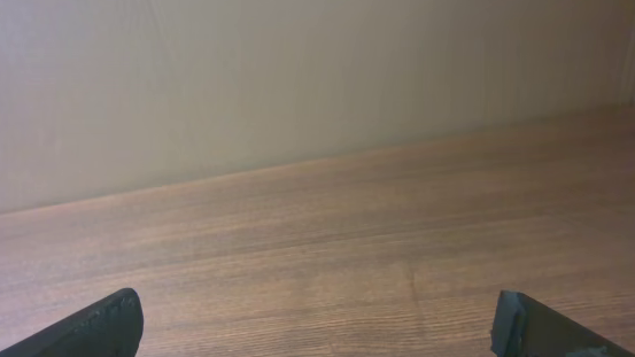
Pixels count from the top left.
Input: Can you estimate how far the spot at pixel column 273, row 313 is from the spot at pixel column 568, row 176?
Options: 15.4 inches | 7.0 inches | 33.7 inches | 3.2 inches
Output: 15.4 inches
Input: i need the depth for the spot at pixel column 557, row 102
Options: 24.2 inches | 15.3 inches
Output: 24.2 inches
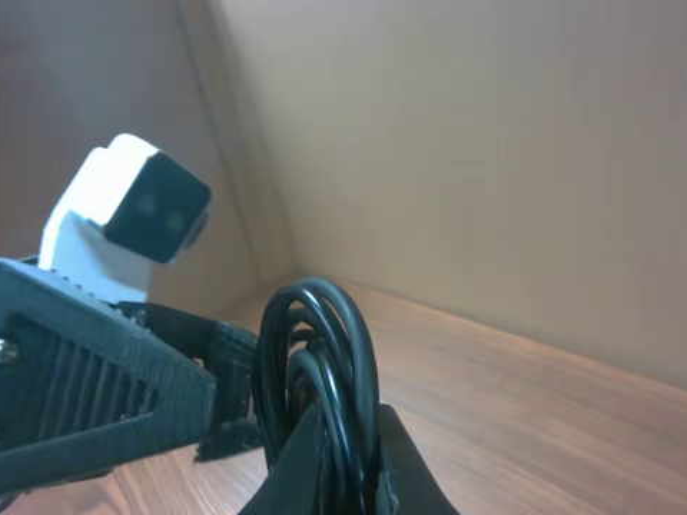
Input: Can you estimate how far the spot at pixel column 57, row 47 is from the spot at pixel column 226, row 319?
Options: 6.2 inches | 24.1 inches | 12.2 inches
Output: 24.1 inches
Input: i need the depth for the spot at pixel column 226, row 319
Options: 40.9 inches | 62.7 inches | 96.0 inches
Output: 40.9 inches
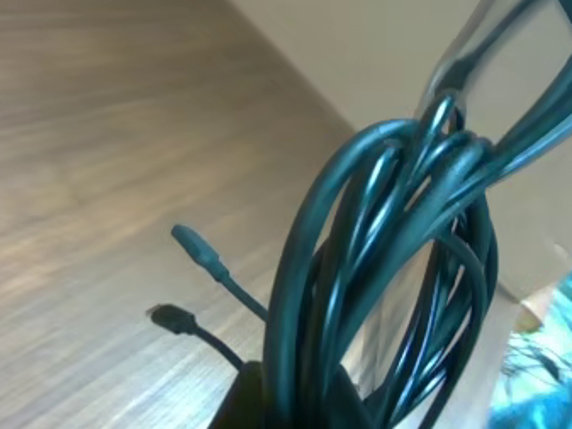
Input: Can you estimate how far the spot at pixel column 571, row 182 is from the spot at pixel column 250, row 146?
Options: 9.1 inches | 17.3 inches
Output: 17.3 inches
Input: i need the depth for the spot at pixel column 484, row 97
Options: 19.6 inches | 30.3 inches | 46.8 inches
Output: 30.3 inches
